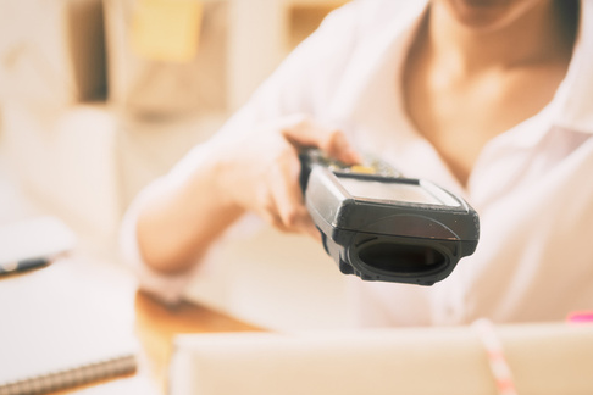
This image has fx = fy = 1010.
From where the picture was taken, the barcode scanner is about 20.3 inches away.
